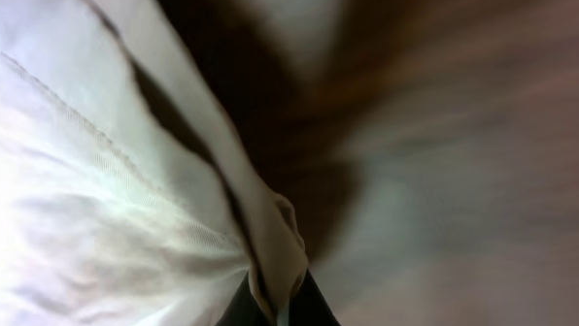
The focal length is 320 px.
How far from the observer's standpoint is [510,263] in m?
0.119

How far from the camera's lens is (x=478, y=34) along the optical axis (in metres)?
0.079

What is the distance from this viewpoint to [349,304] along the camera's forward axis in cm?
14.9

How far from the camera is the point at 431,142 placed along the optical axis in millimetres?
97

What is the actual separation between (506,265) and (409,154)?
0.207 feet

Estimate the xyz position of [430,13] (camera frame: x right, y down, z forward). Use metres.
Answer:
(0.035, -0.037, 0.078)

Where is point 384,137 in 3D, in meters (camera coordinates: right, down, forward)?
(0.029, -0.008, 0.098)

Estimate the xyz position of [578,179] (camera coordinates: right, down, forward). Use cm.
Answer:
(8.6, 0.5, 9.7)

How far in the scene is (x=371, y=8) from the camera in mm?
79

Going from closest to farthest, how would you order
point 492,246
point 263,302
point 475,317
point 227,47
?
point 263,302 → point 227,47 → point 492,246 → point 475,317

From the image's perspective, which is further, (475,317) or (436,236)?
(475,317)

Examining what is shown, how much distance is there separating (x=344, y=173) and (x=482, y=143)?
42 millimetres

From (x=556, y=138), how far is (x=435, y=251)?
5.5cm

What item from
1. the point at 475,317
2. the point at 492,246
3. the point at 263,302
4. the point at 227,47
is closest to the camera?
the point at 263,302

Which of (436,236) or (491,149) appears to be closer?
(491,149)

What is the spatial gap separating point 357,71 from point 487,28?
0.032 m

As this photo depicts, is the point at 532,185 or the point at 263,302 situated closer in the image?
the point at 263,302

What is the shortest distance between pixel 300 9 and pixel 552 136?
3.09 inches

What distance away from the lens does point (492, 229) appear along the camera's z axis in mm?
112

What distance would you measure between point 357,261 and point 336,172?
4.6 cm

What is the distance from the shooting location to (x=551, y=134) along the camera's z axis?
0.295ft

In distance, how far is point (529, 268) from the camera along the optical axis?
4.70 inches

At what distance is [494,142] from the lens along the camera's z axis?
9.4 cm
